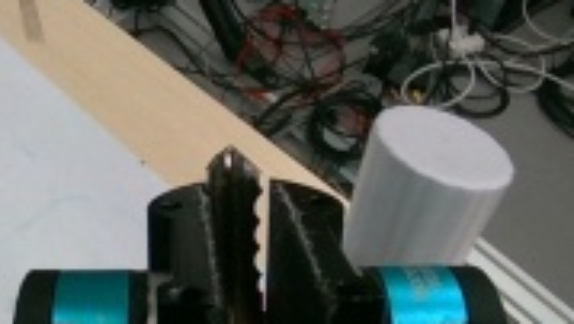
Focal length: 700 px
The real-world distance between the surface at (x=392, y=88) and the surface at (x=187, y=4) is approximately 0.48 meters.
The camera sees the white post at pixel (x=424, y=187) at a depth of 0.10 meters.
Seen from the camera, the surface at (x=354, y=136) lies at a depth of 1.32 meters.
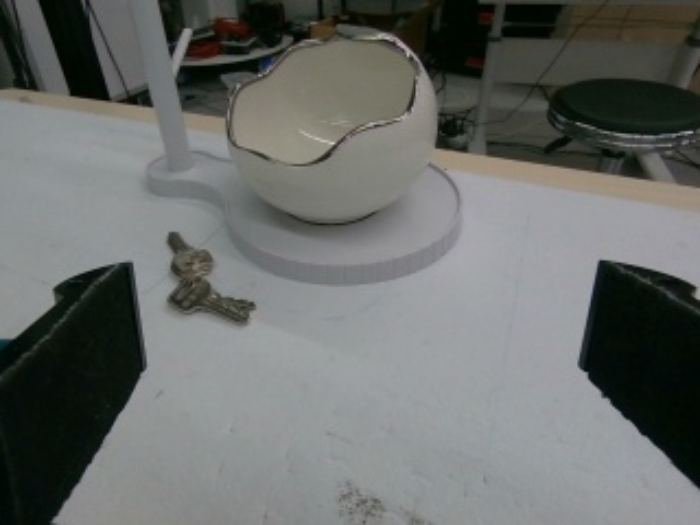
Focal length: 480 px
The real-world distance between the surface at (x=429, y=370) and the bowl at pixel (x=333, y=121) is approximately 0.20 meters.
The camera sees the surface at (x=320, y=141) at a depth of 0.35 meters.
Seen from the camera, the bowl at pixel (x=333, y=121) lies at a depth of 0.35 meters.
